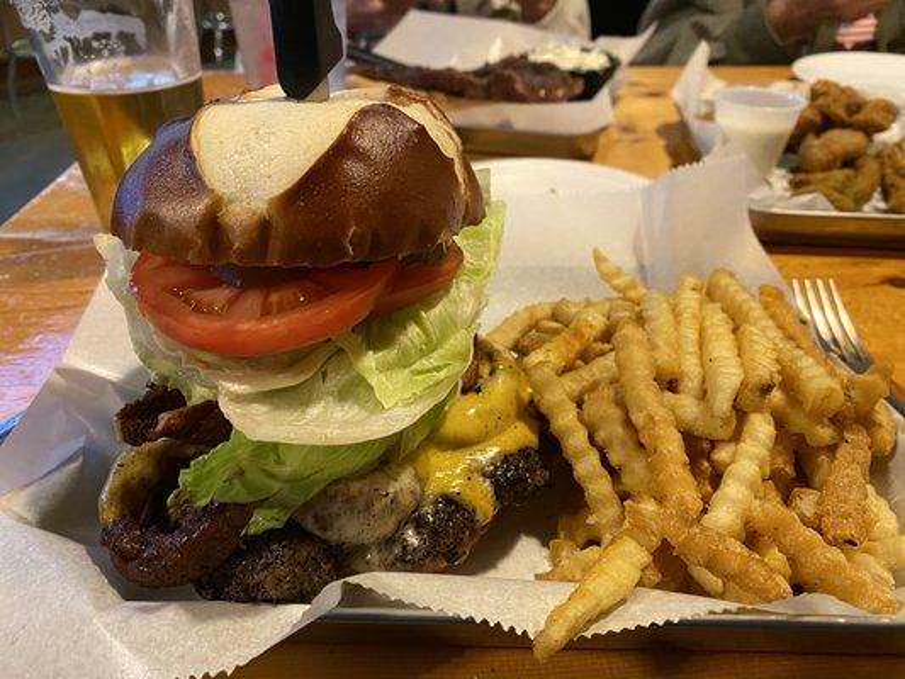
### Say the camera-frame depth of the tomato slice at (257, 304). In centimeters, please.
39.3

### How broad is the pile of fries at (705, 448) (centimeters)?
15.5

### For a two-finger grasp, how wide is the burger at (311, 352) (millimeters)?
123

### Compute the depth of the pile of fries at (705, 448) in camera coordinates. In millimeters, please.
441

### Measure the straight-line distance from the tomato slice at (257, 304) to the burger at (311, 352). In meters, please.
0.025

